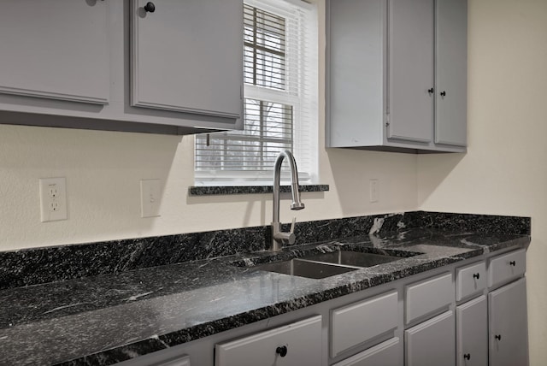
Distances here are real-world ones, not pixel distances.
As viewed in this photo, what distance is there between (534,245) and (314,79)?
1462 millimetres

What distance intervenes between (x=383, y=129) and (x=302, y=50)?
0.55 metres

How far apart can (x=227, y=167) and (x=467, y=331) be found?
4.11ft

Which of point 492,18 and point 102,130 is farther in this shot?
point 492,18

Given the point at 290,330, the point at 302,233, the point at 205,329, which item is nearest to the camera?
the point at 205,329

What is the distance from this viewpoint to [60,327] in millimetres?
1018

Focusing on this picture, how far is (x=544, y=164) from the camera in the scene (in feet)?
8.35

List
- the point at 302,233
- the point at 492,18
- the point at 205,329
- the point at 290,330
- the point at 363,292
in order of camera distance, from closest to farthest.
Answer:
the point at 205,329
the point at 290,330
the point at 363,292
the point at 302,233
the point at 492,18

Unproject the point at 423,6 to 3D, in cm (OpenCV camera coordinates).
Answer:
(75, -88, 245)

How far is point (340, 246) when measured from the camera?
7.27 ft

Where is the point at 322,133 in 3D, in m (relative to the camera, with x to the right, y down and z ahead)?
(0.24, -0.24, 2.39)

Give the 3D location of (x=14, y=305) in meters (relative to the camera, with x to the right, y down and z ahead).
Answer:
(-0.62, 0.29, 1.18)

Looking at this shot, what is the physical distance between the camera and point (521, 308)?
8.45 feet

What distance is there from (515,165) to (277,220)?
1456mm

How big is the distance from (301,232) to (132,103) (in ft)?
3.72

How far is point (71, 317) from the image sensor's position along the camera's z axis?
1.08 metres

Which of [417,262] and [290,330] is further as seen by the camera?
[417,262]

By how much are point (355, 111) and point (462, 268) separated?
33.2 inches

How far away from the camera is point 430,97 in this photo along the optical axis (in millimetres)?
2490

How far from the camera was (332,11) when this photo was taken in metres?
2.40

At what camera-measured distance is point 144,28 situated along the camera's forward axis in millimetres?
1332

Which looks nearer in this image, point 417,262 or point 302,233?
point 417,262

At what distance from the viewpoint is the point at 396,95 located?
2271 millimetres
